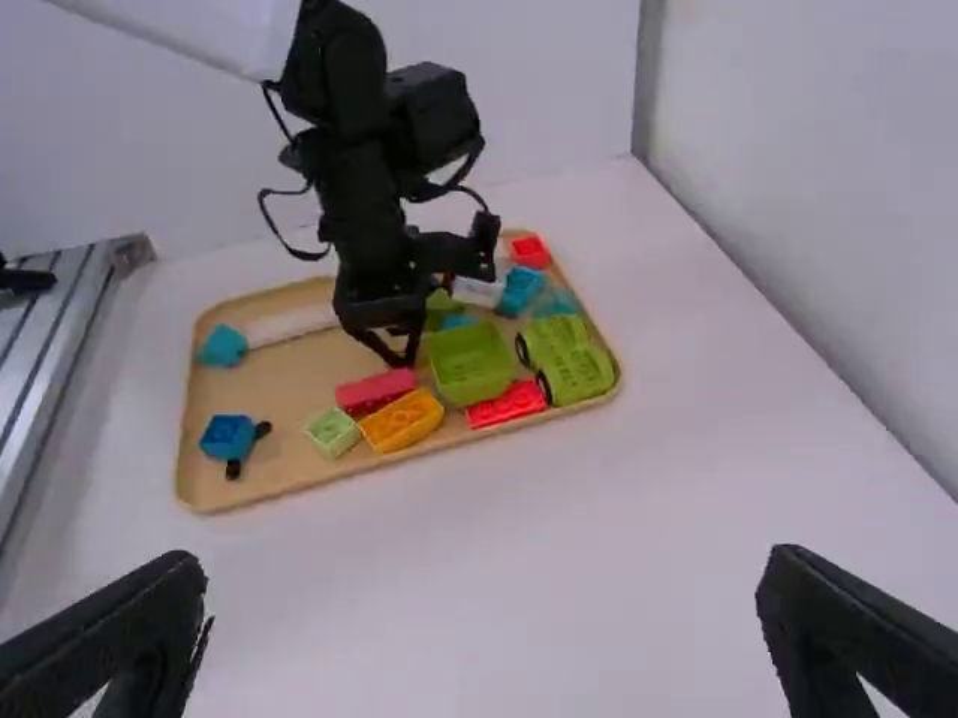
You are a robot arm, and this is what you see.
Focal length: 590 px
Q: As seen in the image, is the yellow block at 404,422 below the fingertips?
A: no
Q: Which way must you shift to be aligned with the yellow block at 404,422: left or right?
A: left
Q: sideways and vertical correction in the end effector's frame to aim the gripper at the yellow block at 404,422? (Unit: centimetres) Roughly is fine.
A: left: 6 and down: 17
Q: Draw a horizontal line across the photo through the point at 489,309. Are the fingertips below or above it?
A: below
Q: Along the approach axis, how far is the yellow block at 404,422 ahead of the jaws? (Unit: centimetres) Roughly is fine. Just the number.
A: 33
